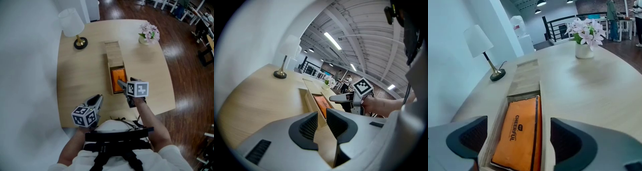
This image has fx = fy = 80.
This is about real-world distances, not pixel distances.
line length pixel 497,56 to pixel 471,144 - 114.5 cm
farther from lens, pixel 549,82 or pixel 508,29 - pixel 508,29
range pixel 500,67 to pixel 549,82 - 52.4 cm
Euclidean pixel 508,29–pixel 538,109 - 120.4 cm
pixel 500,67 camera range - 65.9 cm
